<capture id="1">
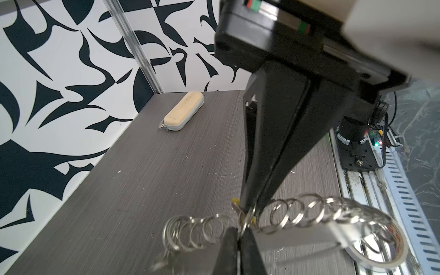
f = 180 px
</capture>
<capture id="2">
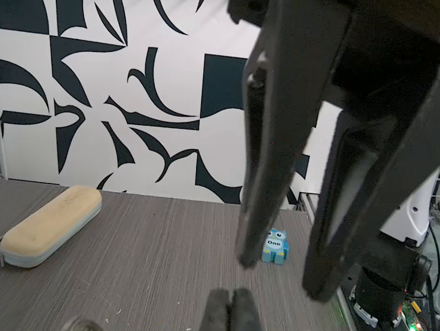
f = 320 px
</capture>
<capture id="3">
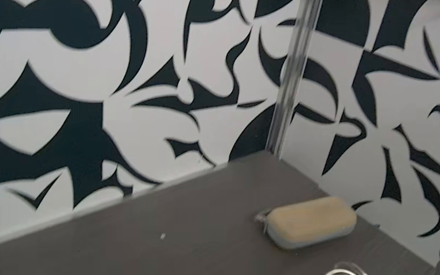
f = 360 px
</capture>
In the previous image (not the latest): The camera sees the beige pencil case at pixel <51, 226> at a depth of 20.9 inches.
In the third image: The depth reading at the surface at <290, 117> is 37.4 inches.
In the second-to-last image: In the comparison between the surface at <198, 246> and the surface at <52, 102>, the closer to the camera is the surface at <198, 246>.
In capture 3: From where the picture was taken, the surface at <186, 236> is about 24.8 inches away.
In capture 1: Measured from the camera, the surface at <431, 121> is 15.5 inches away.
